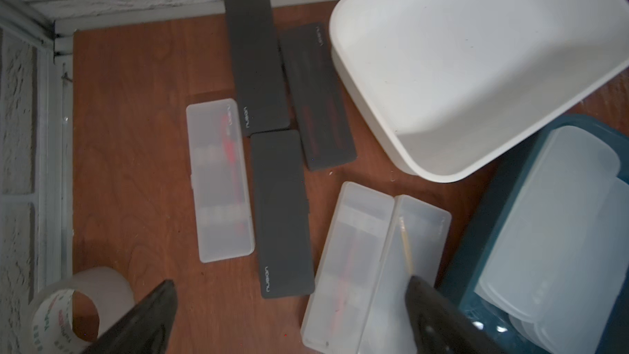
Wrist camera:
How much left-right adjustment before the fingers are lined up with the black case seen at (279, 187)? Report lengths in cm. No need to be exact.
-> left by 2 cm
fingertips to the black case seen at (279, 187), forward component along the gripper's axis only?
A: 19 cm B: 36 cm C: 67 cm
-> A
